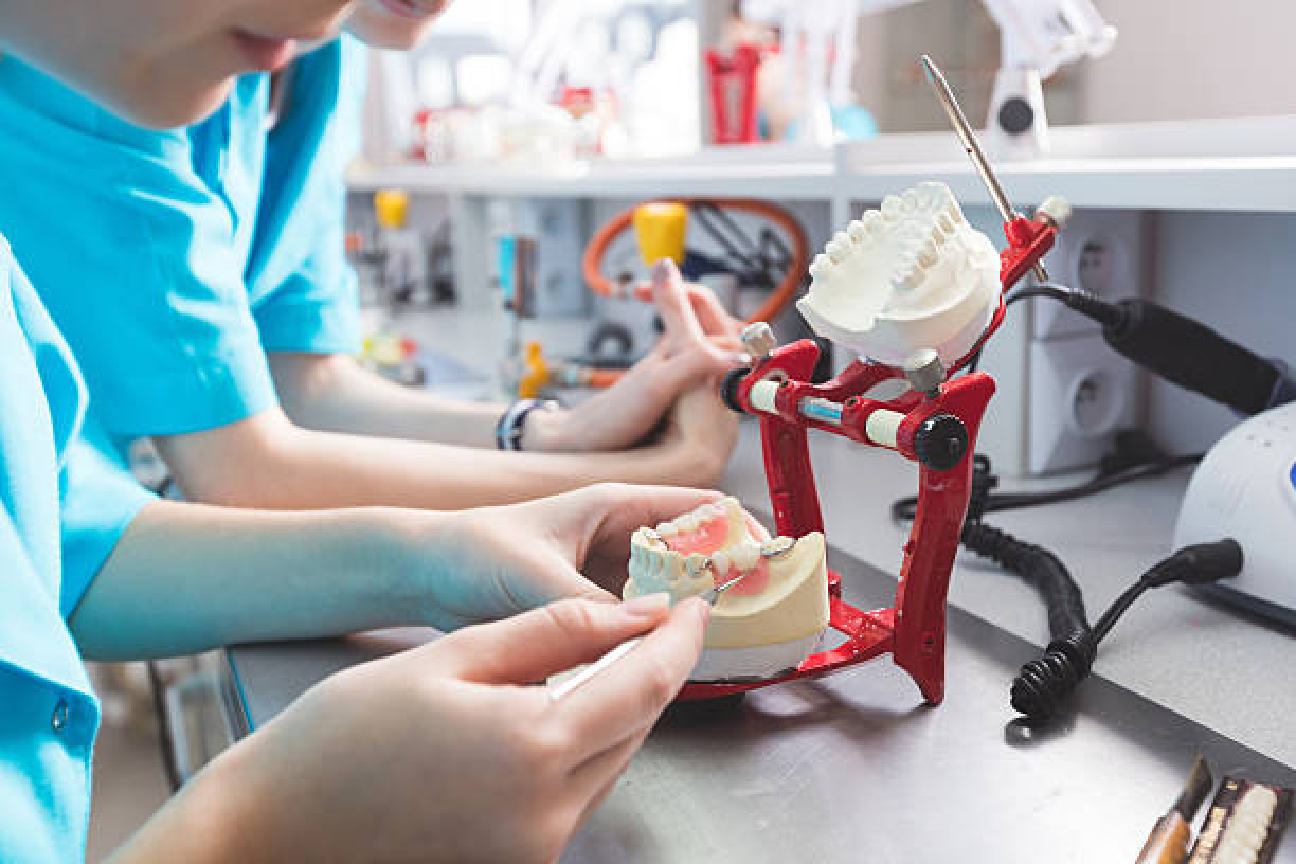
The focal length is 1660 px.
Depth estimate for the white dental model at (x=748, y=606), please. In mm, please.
Somewhere near 530 millimetres.
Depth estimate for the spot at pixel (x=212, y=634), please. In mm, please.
Somewhere near 627 millimetres.
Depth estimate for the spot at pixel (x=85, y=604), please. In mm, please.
Somewhere near 631 millimetres.
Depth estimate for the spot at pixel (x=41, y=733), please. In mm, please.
Somewhere near 511 millimetres.
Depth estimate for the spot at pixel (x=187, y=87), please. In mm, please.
Somewhere near 531 millimetres.
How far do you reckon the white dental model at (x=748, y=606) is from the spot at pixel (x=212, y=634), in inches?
Roughly 8.7 inches.
